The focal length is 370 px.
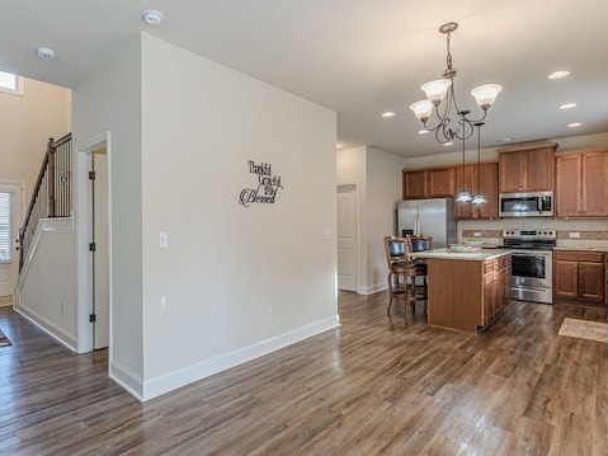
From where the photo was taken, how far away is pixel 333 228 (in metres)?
4.85

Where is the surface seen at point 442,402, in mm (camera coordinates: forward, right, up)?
(2857, 1026, -1307)

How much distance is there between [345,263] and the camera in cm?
725

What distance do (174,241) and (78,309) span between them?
64.1 inches

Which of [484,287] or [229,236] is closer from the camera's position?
[229,236]

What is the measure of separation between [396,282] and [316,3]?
4.64m

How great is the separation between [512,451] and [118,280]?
3025 millimetres

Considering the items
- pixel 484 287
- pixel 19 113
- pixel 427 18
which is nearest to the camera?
pixel 427 18

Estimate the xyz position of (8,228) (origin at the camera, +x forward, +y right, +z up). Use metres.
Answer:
(6.32, -5.48, 0.00)

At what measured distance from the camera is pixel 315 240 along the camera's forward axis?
456 cm

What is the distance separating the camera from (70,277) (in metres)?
3.82

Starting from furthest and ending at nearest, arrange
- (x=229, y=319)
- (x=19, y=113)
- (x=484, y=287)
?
(x=19, y=113)
(x=484, y=287)
(x=229, y=319)

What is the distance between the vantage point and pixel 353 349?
397 cm

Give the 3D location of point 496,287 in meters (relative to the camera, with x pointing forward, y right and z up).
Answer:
(5.17, 2.56, -0.80)

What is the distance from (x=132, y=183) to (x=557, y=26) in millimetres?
3474

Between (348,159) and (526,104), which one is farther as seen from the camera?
(348,159)

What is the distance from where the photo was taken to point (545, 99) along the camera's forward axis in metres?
4.68

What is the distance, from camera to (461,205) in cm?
753

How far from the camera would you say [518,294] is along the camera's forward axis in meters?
6.58

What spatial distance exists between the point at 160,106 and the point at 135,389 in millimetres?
2269

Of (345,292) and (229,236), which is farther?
(345,292)

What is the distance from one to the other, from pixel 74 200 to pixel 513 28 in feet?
13.8

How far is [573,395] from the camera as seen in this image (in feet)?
9.96
